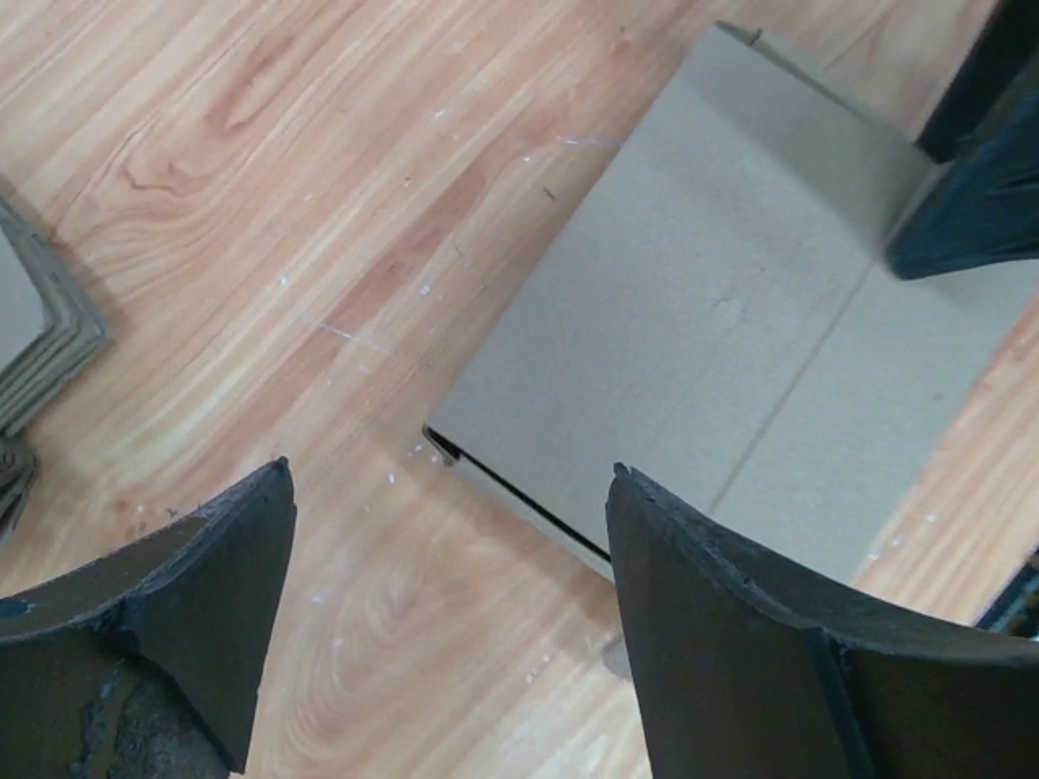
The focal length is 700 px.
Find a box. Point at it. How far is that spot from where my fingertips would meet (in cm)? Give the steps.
Where the fingertips would meet: pixel (450, 478), depth ≈ 14.9 cm
Box: pixel (715, 352), depth ≈ 22.7 cm
Ahead = object depth - fingertip depth = 22.7 - 14.9 = 7.8 cm
Right of the fingertips ≈ 8.5 cm
Down from the fingertips ≈ -3.1 cm
Total distance = sqrt(ahead^2 + right^2 + down^2) = sqrt(7.8^2 + 8.5^2 + (-3.1)^2) = 11.9 cm
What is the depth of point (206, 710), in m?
0.10
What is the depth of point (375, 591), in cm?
27.1
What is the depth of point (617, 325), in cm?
22.9
